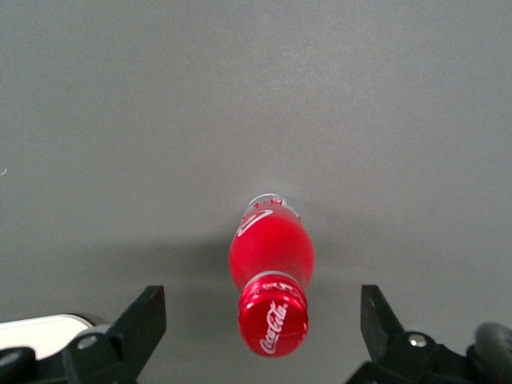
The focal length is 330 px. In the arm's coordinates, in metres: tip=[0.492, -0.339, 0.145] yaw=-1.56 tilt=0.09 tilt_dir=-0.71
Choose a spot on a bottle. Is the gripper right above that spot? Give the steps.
Bottle: at (271, 260)
Going straight down, the gripper lands at: (259, 291)
Offset right in the image ~ 0.005 m
Offset up in the image ~ 0.016 m
Image right, in the arm's axes = (cos(yaw), sin(yaw)) = (cos(-1.56), sin(-1.56)) = (0.011, -1.000)
Image up, in the arm's axes = (-sin(yaw), cos(yaw)) = (1.000, 0.011)
Move = offset right * image right + offset up * image up = 0.005 * (0.011, -1.000) + 0.016 * (1.000, 0.011) = (0.016, -0.005) m
New position = tip + move = (0.492, -0.339) + (0.016, -0.005) = (0.508, -0.344) m
Distance to move = sqrt(0.016**2 + (-0.005)**2) = 0.017 m
Lined up (within 0.02 m)? 0.017 < 0.02, so yes
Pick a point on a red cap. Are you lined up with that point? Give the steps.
Red cap: at (273, 321)
Going straight down, the gripper lands at: (259, 291)
Offset right in the image ~ 0.005 m
Offset up in the image ~ 0.006 m (measured parallel to the ground, though from here the point appears below the landing spot)
Image right, in the arm's axes = (cos(yaw), sin(yaw)) = (cos(-1.56), sin(-1.56)) = (0.011, -1.000)
Image up, in the arm's axes = (-sin(yaw), cos(yaw)) = (1.000, 0.011)
Move = offset right * image right + offset up * image up = 0.005 * (0.011, -1.000) + 0.006 * (1.000, 0.011) = (0.006, -0.005) m
New position = tip + move = (0.492, -0.339) + (0.006, -0.005) = (0.498, -0.344) m
Distance to move = sqrt(0.006**2 + (-0.005)**2) = 0.008 m
Lined up (within 0.02 m)? 0.008 < 0.02, so yes
